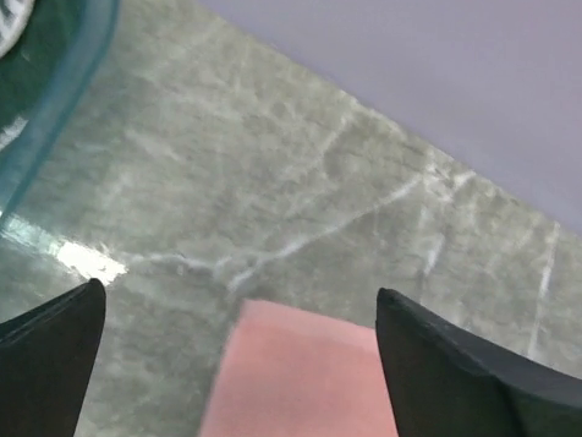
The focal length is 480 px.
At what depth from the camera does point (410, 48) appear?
284 millimetres

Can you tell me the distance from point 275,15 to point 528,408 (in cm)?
28.7

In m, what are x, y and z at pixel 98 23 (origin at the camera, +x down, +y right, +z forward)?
(-0.091, -0.090, 0.221)

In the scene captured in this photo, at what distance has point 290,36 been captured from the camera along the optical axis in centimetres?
31.8

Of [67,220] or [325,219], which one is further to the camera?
[325,219]

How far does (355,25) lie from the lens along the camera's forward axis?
0.284m

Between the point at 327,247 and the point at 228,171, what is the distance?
0.084m

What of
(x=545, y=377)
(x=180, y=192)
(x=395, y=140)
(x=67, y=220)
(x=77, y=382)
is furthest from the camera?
(x=395, y=140)

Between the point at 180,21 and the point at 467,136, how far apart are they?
8.26 inches

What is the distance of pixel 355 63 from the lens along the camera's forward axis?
1.040 ft

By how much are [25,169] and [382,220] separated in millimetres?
231

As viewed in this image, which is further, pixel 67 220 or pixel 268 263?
pixel 268 263

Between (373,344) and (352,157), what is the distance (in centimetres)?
13.0

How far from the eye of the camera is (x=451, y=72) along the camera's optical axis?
0.951 feet

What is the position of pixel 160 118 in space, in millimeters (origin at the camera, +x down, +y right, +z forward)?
(-64, -83, 303)

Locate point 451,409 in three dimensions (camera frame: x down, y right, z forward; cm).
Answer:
(3.6, 3.0, 9.1)

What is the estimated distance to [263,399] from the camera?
0.301 metres

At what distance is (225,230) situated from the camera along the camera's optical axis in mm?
307

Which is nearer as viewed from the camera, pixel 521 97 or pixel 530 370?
pixel 530 370

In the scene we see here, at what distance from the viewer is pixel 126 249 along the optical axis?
0.287 meters

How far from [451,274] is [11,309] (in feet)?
0.962

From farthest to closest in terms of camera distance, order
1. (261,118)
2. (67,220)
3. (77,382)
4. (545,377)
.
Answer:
(261,118) → (67,220) → (77,382) → (545,377)

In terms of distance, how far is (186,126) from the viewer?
12.11 inches
